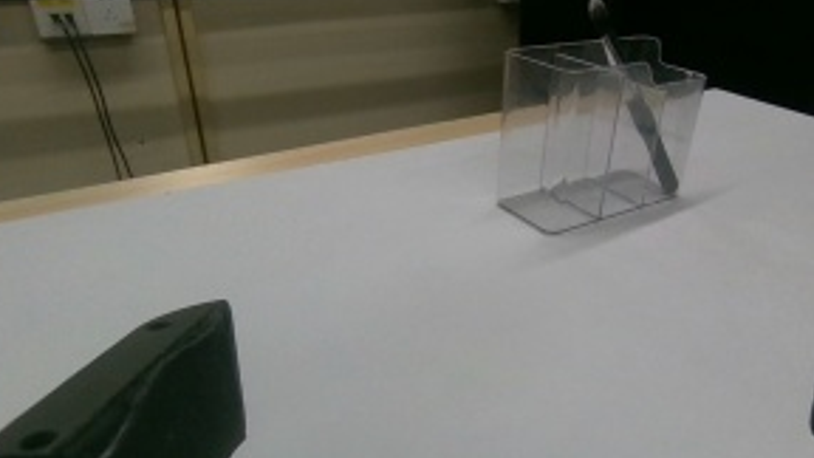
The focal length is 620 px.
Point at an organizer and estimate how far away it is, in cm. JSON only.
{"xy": [600, 117], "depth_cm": 35.5}
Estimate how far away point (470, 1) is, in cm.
172.9
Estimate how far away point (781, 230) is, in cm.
40.0
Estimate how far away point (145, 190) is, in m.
0.470
